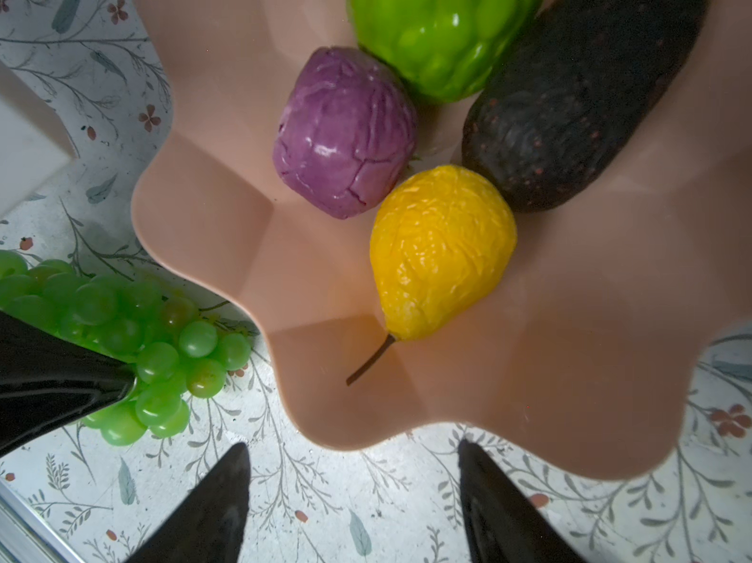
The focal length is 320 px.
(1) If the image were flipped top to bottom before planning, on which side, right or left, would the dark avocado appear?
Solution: Right.
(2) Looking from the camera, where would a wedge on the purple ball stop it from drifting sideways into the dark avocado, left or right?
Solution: Right.
